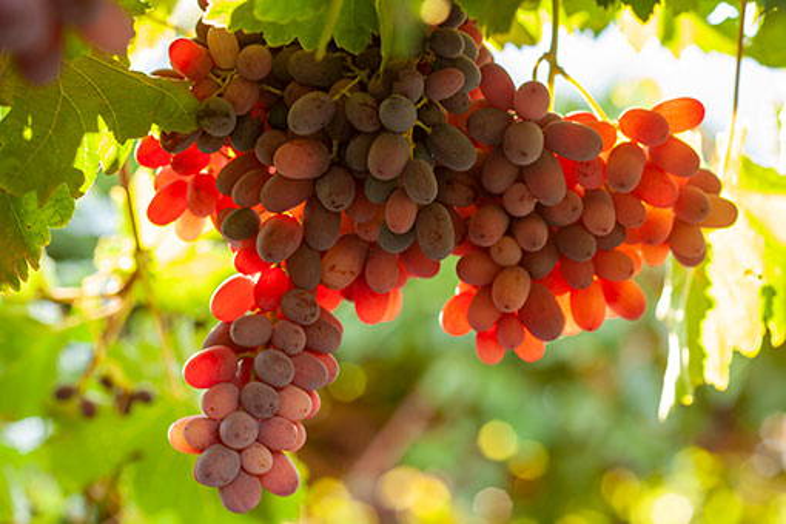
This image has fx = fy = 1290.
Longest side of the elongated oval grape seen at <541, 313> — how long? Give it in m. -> 0.023
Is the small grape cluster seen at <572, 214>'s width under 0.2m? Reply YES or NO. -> YES
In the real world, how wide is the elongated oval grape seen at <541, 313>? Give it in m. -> 0.015
